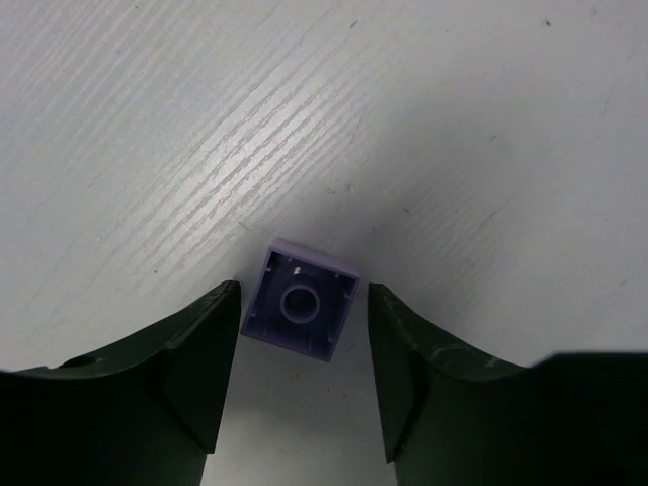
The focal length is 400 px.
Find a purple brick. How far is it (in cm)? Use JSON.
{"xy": [305, 293], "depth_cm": 13.1}
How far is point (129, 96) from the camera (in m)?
0.14
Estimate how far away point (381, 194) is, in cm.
14.6
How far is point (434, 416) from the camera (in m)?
0.07
